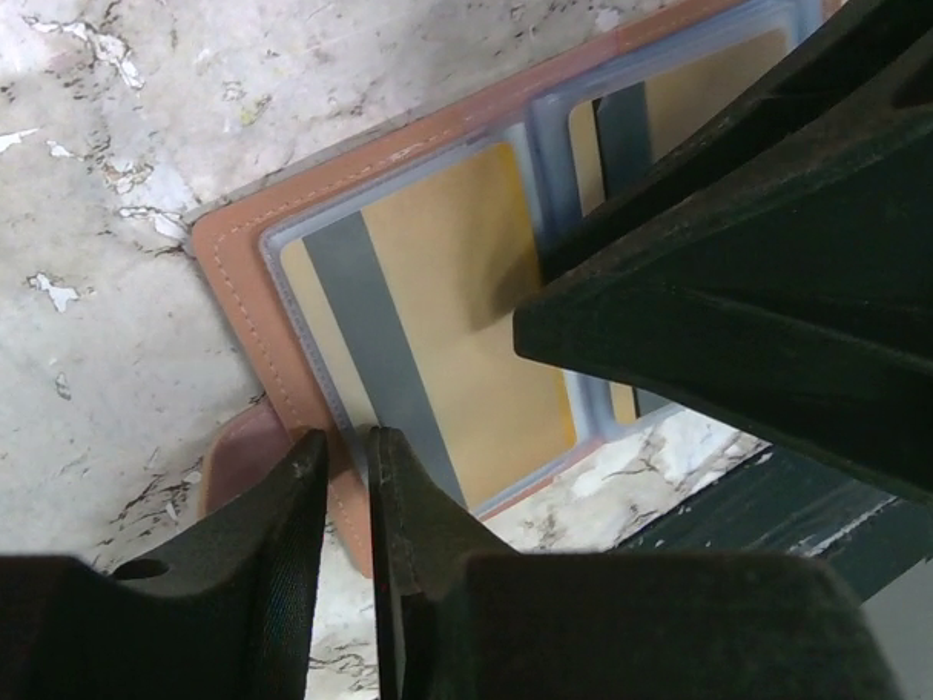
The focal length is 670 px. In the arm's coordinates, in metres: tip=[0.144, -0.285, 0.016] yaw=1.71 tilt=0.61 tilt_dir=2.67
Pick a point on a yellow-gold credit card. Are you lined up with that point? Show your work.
Yellow-gold credit card: at (445, 335)
Going straight down, the gripper lands at: (337, 426)
Error right in the image: about 0.023 m
Error up in the image: about 0.022 m
Image right, in the arm's axes = (cos(yaw), sin(yaw)) = (cos(1.71), sin(1.71)) = (-0.139, 0.990)
Image up, in the arm's axes = (-sin(yaw), cos(yaw)) = (-0.990, -0.139)
Move = error right * image right + error up * image up = 0.023 * (-0.139, 0.990) + 0.022 * (-0.990, -0.139) = (-0.025, 0.020) m
New position = tip + move = (0.144, -0.285) + (-0.025, 0.020) = (0.119, -0.265) m
Length of the move = sqrt((-0.025)^2 + 0.020^2) = 0.032 m
Lined up (within 0.02 m)? 0.032 >= 0.02, so no
